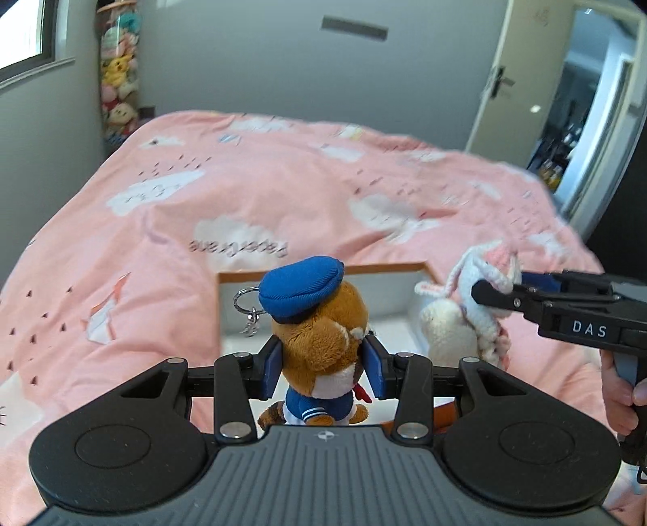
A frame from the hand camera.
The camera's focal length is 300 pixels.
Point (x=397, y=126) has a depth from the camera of 186.1cm.
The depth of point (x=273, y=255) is 51.2cm.
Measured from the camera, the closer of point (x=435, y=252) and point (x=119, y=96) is point (x=435, y=252).
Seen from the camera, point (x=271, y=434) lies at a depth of 6.0cm.
